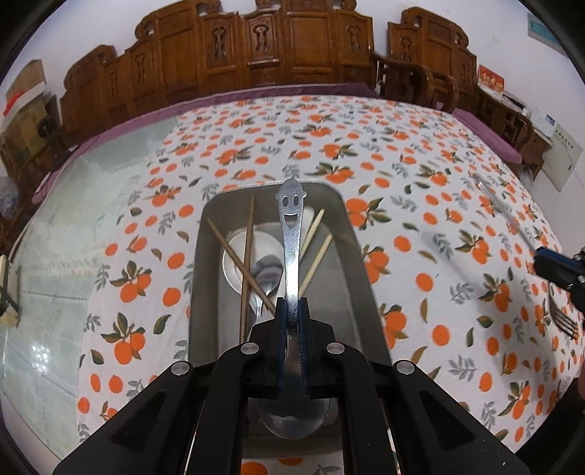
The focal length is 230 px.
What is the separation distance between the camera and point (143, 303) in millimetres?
191

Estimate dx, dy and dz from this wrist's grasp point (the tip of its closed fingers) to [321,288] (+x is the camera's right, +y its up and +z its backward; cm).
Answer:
(2.7, -0.1, -6.8)

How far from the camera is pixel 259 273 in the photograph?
18.3cm

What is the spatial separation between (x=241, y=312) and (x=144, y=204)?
23.6 centimetres

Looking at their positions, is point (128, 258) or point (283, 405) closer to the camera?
point (283, 405)

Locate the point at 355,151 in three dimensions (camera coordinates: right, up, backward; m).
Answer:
(0.103, 0.158, -0.331)

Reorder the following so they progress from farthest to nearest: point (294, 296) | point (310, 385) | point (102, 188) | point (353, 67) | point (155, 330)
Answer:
point (353, 67) → point (102, 188) → point (155, 330) → point (294, 296) → point (310, 385)

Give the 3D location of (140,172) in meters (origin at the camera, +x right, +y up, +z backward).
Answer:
(-0.284, 0.144, -0.335)

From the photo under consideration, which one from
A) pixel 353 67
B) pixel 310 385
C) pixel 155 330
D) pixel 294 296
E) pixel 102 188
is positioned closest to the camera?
pixel 310 385

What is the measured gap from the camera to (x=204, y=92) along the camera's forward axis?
0.929 metres

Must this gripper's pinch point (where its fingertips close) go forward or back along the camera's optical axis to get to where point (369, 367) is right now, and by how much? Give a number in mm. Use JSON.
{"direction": "back", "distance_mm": 63}

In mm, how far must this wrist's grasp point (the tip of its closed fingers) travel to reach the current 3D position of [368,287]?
56

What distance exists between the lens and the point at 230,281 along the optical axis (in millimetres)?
183

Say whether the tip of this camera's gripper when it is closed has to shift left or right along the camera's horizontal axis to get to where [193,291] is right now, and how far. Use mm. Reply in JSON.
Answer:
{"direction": "left", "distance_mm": 67}

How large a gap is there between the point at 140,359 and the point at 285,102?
580 mm

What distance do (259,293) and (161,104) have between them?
1352 millimetres

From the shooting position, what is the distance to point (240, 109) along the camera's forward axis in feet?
1.528

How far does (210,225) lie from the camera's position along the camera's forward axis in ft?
0.614

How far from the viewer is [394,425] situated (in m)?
0.051

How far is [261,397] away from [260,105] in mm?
578

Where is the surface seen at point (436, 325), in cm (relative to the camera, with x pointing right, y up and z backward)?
(13.6, -7.2, -17.1)

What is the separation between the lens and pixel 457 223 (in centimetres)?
24.1

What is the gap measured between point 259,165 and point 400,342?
0.940 feet

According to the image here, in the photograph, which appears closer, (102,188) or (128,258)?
(128,258)

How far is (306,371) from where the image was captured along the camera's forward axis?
0.237 ft

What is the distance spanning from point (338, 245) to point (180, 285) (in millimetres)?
162
